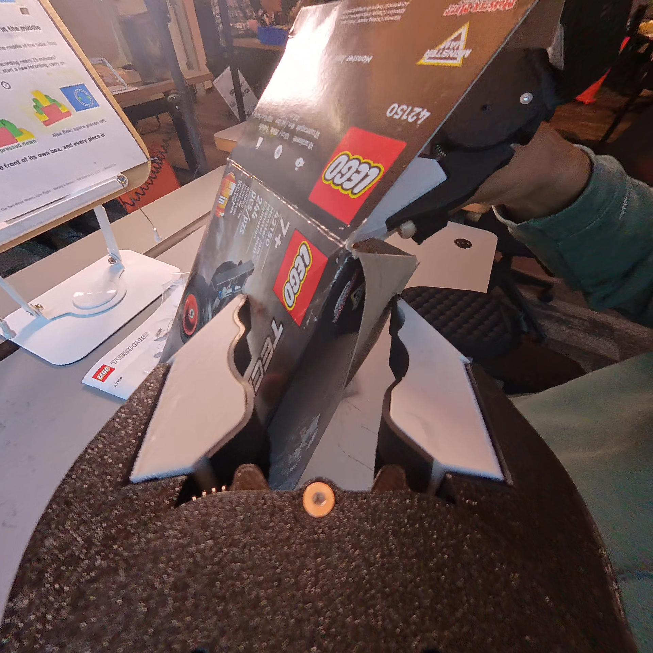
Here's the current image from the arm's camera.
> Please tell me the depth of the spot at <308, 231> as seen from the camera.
116 mm
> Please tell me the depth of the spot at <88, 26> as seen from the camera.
1357 mm
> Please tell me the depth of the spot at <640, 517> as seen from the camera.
180 mm
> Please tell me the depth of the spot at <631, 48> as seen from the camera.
3800 mm
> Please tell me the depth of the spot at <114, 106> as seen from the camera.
366 mm
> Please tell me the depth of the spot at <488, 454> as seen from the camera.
64 mm
